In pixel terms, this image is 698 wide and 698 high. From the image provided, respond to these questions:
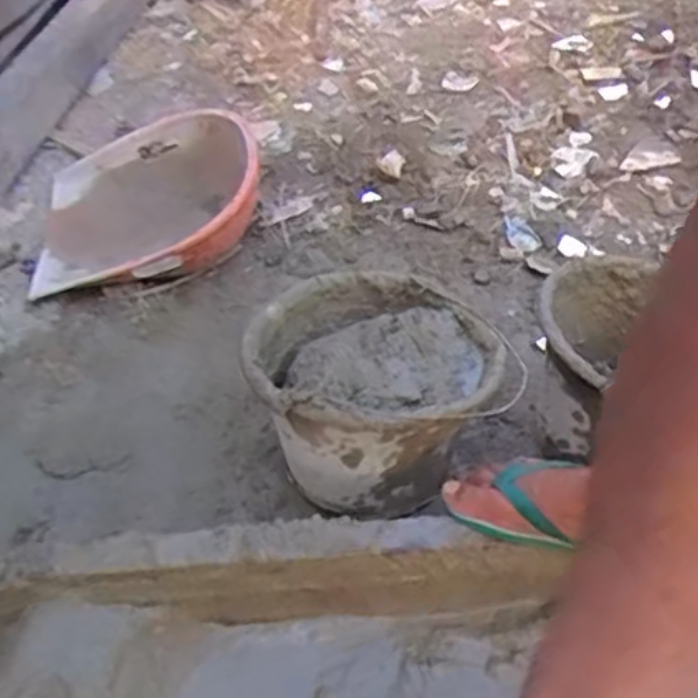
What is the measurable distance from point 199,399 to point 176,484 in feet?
0.491

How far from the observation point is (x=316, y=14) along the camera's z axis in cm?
212.1

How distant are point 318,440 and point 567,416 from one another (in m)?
0.307

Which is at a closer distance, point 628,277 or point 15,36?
point 628,277

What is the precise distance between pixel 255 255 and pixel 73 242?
12.30 inches

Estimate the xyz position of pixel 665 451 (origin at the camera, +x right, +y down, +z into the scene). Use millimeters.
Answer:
(109, 35, 275)

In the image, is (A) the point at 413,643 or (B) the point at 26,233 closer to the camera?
(A) the point at 413,643

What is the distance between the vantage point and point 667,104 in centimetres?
175.5

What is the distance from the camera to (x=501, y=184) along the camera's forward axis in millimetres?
1564

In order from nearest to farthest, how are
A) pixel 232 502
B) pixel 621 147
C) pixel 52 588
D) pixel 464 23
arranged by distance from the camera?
1. pixel 52 588
2. pixel 232 502
3. pixel 621 147
4. pixel 464 23

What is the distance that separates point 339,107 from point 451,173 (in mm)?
363

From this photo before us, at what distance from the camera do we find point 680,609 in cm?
26.8

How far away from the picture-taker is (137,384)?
1.170 meters

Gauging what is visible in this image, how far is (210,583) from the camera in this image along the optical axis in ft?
2.689

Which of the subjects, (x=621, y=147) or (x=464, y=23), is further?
(x=464, y=23)

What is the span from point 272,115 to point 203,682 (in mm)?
1278

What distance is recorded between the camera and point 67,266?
135.7 centimetres

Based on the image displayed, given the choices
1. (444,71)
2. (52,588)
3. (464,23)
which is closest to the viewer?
(52,588)

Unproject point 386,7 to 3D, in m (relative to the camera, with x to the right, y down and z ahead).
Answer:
(0.102, -0.939, 2.206)

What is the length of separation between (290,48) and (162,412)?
121.0cm

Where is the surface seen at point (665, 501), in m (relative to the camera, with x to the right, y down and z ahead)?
(0.108, 0.052, 0.273)

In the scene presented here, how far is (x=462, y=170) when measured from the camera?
63.03 inches

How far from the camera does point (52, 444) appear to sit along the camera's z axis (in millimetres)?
1100
